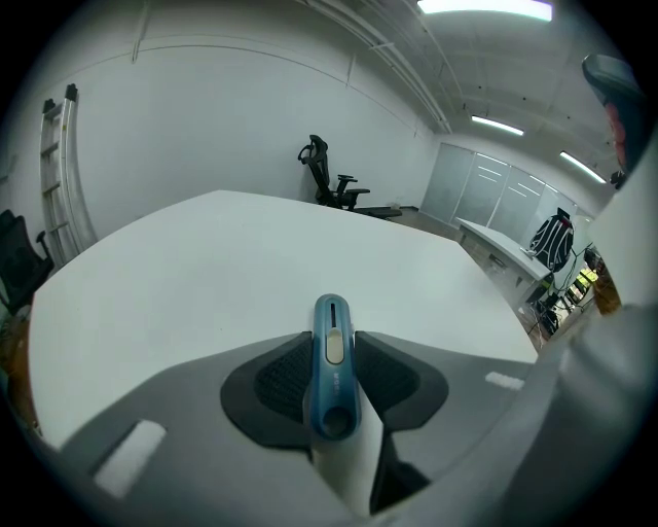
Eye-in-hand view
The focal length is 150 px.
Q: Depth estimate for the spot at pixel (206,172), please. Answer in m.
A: 0.756 meters
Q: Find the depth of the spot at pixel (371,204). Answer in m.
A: 1.861 meters
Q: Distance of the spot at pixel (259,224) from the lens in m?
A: 0.217 meters
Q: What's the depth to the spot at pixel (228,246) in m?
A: 0.163 meters
